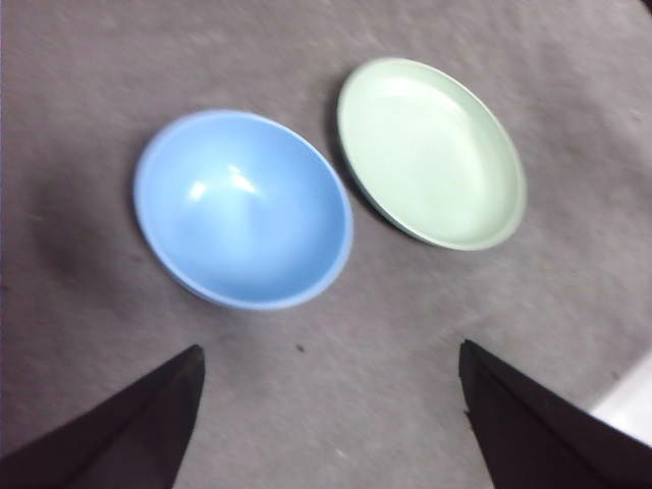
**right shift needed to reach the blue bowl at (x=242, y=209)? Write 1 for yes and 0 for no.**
0

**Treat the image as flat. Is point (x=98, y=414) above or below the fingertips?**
Point (x=98, y=414) appears below the fingertips in the image.

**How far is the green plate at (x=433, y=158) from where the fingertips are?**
Estimated at 37.1 centimeters.

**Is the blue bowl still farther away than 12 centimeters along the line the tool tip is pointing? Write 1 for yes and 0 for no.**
1

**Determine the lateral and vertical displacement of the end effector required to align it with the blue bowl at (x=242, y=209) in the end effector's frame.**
Go 6.9 centimeters left and 2.5 centimeters down.

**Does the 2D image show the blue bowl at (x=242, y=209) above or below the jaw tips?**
In the 2D image, the blue bowl at (x=242, y=209) is above the jaw tips.

